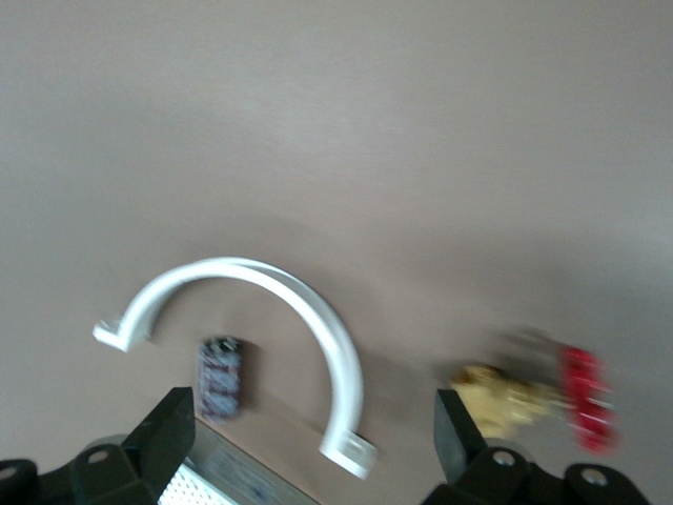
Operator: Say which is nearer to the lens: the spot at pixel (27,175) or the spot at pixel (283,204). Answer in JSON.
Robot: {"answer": "spot at pixel (283,204)"}
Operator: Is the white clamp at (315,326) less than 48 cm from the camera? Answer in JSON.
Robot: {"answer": true}
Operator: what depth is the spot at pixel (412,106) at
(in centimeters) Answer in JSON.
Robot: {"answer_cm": 22.6}
